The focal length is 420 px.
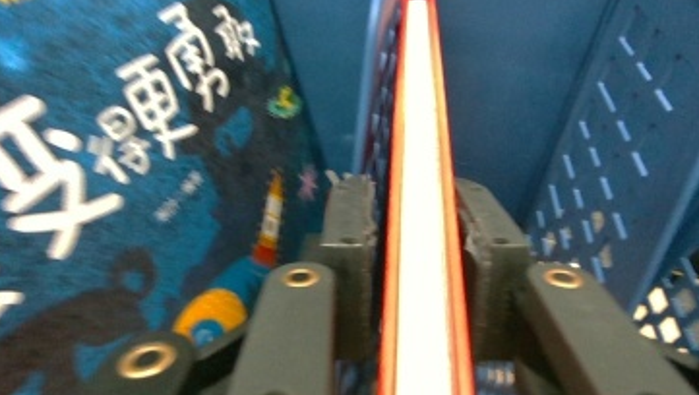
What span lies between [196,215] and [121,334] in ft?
0.138

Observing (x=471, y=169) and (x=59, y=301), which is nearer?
(x=59, y=301)

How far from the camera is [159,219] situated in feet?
0.431

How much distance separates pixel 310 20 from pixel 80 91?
4.28 inches

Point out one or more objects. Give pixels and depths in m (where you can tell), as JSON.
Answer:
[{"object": "thin red-covered book", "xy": [423, 97]}, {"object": "blue-covered book", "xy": [105, 146], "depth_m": 0.113}]

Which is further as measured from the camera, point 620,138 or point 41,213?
point 620,138

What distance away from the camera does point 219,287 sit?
0.160 metres

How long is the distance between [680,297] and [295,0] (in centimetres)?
24.7

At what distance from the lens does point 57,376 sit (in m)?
0.105

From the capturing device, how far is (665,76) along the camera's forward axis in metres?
0.115

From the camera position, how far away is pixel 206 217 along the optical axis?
0.495 ft

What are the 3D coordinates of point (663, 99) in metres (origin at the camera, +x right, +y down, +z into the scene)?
(0.090, -0.028, 0.115)

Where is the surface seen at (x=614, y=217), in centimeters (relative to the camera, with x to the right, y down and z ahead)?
(8.6, 0.7, 13.2)

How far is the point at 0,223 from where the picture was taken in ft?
0.301

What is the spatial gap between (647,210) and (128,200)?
0.479ft

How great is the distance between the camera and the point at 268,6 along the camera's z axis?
18.0 centimetres

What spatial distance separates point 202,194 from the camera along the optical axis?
0.148m

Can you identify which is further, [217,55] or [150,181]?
[217,55]
